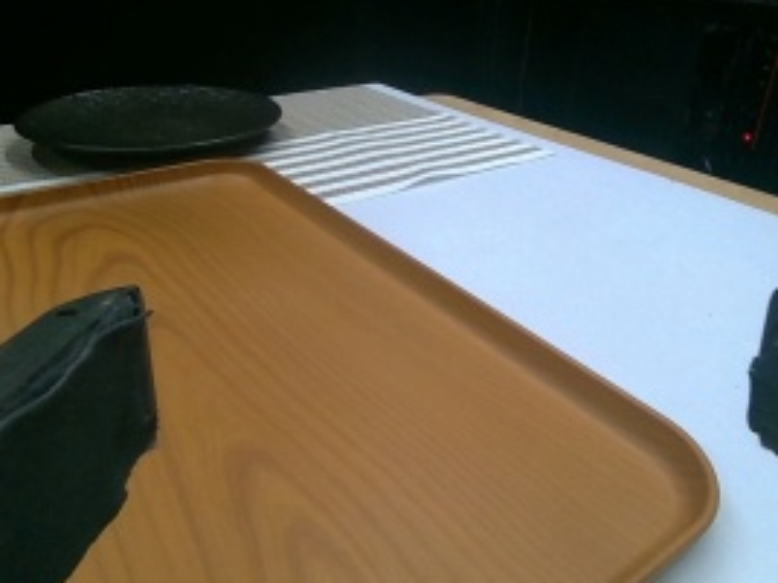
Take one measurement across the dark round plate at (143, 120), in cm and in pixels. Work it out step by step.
Real size ≈ 20.7 cm
Opposite edges: (15, 121), (274, 121)
Size in the image = 274 - 15 = 259 px
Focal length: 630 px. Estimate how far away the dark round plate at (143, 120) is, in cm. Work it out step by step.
Depth = focal length × real size / size in the image = 630 × 20.7 / 259 = 50.4 cm
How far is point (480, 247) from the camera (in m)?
0.369
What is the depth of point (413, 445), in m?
0.219
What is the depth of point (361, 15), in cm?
102.7
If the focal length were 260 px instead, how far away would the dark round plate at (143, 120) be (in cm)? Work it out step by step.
Depth = focal length × real size / size in the image = 260 × 20.7 / 259 = 20.8 cm
